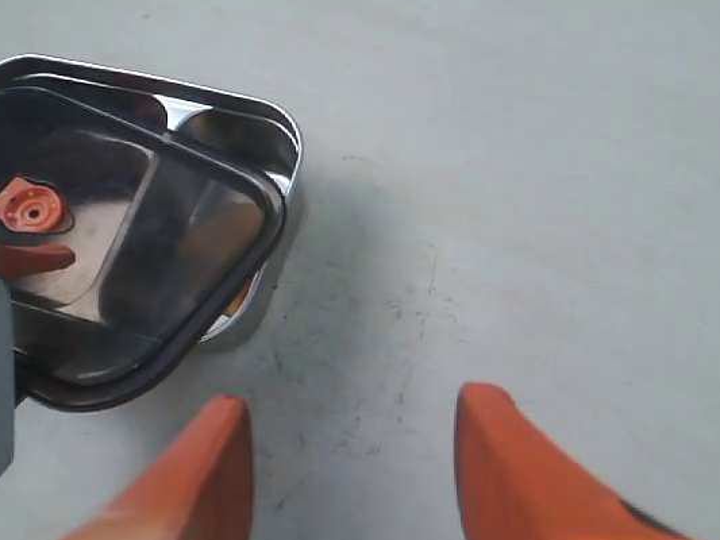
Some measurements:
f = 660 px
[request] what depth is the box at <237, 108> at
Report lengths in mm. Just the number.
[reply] 374
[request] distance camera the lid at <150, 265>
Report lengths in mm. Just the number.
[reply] 330
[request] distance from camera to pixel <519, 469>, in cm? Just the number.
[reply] 8.7
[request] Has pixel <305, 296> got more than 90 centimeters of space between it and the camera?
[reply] No.
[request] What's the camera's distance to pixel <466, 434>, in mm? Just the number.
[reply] 108
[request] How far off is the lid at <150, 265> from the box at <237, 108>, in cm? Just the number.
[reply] 10.5
